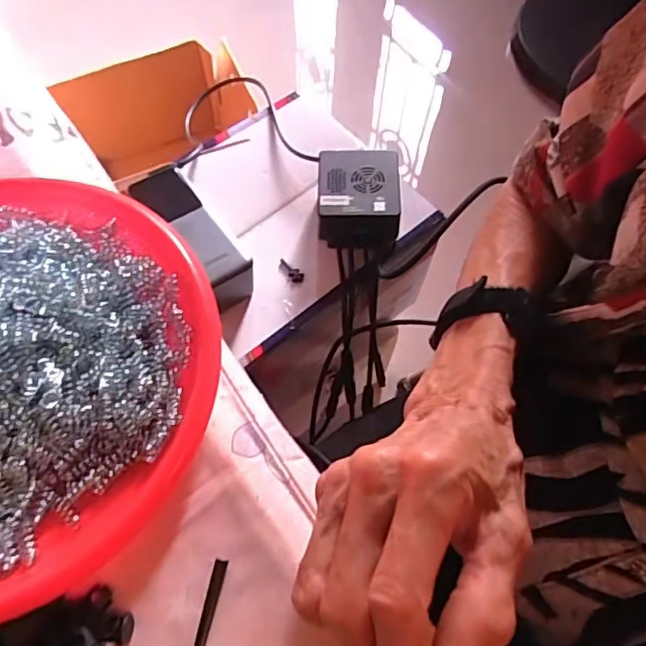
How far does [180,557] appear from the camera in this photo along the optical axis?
0.252 metres

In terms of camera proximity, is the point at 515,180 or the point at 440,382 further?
the point at 515,180

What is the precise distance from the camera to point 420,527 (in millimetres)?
183

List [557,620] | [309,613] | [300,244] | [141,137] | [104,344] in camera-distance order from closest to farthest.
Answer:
1. [309,613]
2. [104,344]
3. [557,620]
4. [300,244]
5. [141,137]

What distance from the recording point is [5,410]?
10.06 inches

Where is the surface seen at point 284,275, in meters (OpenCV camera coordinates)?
(-0.035, -0.044, 0.502)

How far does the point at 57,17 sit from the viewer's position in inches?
69.09

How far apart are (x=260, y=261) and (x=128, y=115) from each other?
1.992ft

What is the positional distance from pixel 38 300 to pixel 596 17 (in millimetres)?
1251

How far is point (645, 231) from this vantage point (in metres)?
0.256

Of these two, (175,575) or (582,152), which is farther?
(582,152)

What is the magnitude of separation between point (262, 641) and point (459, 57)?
2159 millimetres

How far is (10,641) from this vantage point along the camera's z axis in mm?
226

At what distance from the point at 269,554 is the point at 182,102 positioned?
902 millimetres

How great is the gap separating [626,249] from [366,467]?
0.579 ft

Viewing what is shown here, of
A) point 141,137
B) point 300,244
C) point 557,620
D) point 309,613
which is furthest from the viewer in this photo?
point 141,137

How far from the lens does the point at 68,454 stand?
0.856 feet

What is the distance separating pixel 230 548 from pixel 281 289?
10.97 inches

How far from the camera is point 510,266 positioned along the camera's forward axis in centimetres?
33.3

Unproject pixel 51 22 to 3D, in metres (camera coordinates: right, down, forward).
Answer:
(-0.879, -0.971, 1.760)

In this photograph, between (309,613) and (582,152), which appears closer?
(309,613)

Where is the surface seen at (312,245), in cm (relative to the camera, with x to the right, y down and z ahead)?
(-1.0, -7.3, 51.1)

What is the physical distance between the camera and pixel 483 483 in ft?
0.667
